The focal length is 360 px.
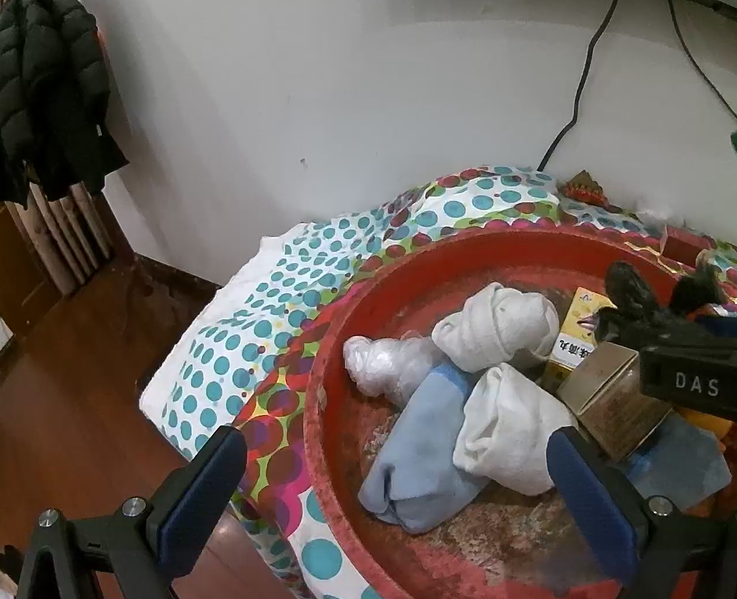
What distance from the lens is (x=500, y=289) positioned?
0.193 metres

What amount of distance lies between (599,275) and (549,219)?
0.321ft

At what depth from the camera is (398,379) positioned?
206 millimetres

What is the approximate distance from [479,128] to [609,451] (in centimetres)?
44.7

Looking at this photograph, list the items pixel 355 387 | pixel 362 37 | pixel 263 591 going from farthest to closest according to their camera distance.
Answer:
pixel 263 591
pixel 362 37
pixel 355 387

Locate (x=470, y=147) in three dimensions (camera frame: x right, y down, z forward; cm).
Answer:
(14.4, -22.3, 47.5)

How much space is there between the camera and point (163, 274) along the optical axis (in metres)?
1.553

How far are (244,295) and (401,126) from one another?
0.382 metres

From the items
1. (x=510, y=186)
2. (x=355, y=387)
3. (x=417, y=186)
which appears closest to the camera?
(x=355, y=387)

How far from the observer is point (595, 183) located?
392 mm

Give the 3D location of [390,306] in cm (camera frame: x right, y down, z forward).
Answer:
(1.8, 0.5, 28.5)

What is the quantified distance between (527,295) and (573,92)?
349mm

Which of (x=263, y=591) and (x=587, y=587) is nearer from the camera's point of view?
(x=587, y=587)

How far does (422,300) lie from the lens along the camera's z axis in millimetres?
300

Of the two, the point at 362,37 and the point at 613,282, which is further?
the point at 362,37

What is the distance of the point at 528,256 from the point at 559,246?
3.1cm

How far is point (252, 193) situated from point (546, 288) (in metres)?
0.740

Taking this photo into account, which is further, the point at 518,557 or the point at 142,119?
the point at 142,119

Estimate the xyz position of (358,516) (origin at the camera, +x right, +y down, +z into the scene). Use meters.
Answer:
(-0.007, 0.115, 0.166)

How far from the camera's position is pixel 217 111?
704 millimetres

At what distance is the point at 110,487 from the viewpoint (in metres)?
0.854

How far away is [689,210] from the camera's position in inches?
12.66

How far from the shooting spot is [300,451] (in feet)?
0.695
